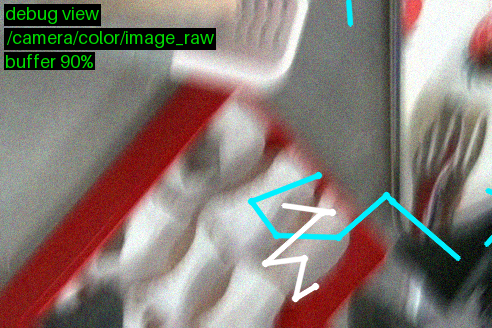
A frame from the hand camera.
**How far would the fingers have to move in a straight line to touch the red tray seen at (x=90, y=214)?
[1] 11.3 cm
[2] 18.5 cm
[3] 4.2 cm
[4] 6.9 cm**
[2]

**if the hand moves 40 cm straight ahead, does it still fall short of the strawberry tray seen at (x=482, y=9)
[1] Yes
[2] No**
[2]

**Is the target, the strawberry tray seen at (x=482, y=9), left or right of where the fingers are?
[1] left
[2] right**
[2]

